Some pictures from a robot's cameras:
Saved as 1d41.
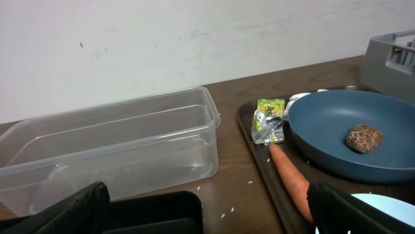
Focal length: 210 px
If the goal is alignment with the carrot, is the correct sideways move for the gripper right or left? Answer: right
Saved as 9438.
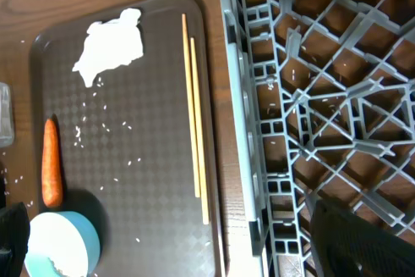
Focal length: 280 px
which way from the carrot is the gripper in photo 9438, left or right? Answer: right
